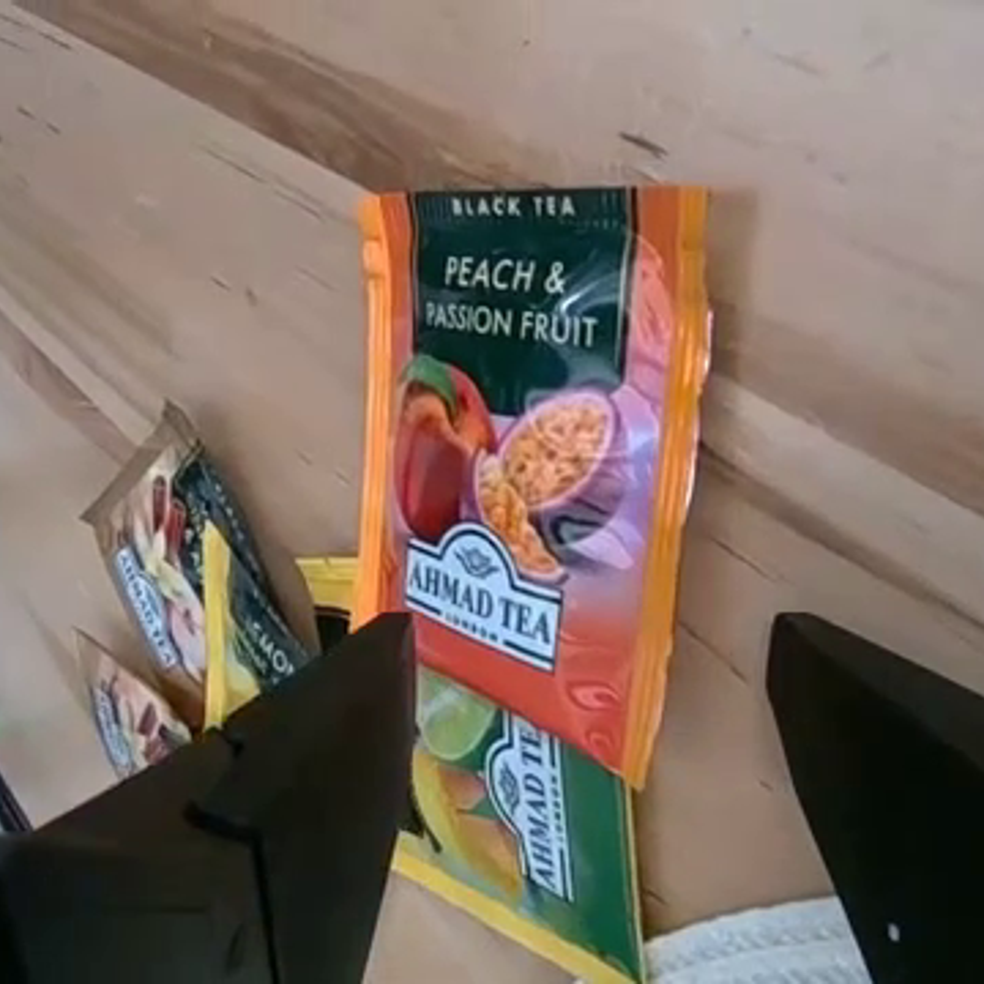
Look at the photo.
### Is the orange peach packet at (526,493) higher or lower than the gripper's aim point in the wrist camera, and by what distance?
Up 1.3 centimeters

### how far till the fingertips are even with the orange peach packet at (526,493)
1.8 centimeters

### Measure the sideways offset of the orange peach packet at (526,493) from the jaws.
Left 1.1 centimeters

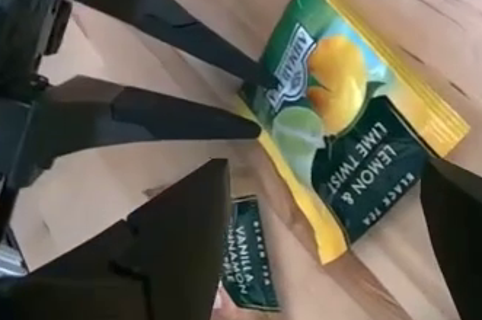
### how far till the fingertips are even with the yellow-green lemon-and-lime tea packet
4.2 centimeters

### Measure the sideways offset of the yellow-green lemon-and-lime tea packet from the jaws.
Right 1.0 centimeters

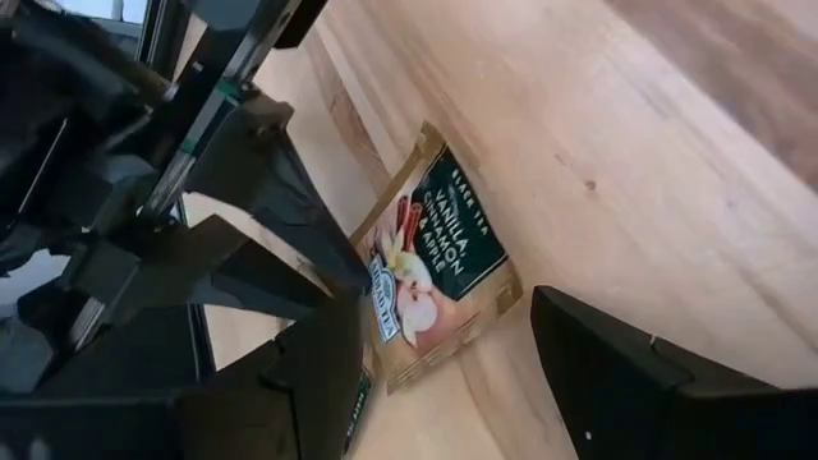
### how far till the fingertips are even with the packet at (440,249)
2.2 centimeters

### Measure the sideways offset of the packet at (440,249) from the jaws.
Left 0.4 centimeters

